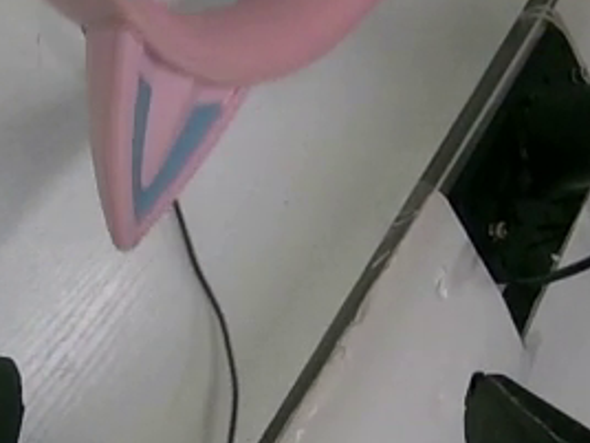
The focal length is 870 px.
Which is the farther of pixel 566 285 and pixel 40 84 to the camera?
pixel 566 285

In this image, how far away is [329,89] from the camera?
17.77 inches

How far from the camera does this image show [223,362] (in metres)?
0.376

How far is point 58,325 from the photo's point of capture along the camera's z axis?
1.053 feet

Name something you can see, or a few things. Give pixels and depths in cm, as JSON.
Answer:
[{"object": "pink cat ear", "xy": [146, 131], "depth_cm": 20.2}]

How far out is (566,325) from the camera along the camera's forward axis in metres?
0.597

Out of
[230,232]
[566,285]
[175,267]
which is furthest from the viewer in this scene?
[566,285]

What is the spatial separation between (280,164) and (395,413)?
143 millimetres

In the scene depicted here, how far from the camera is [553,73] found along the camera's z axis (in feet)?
1.986

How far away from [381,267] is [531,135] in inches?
6.18

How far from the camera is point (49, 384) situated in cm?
31.5

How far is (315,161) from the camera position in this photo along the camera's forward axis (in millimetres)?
437

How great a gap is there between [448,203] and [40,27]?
0.258 metres

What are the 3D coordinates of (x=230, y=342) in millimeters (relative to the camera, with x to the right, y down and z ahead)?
(-29, 54, 380)

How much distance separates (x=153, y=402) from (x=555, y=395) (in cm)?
32.9

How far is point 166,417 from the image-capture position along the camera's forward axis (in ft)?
1.145

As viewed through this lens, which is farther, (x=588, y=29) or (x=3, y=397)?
(x=588, y=29)

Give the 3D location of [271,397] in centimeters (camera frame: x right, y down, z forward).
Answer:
(-1.1, 8.1, 39.3)
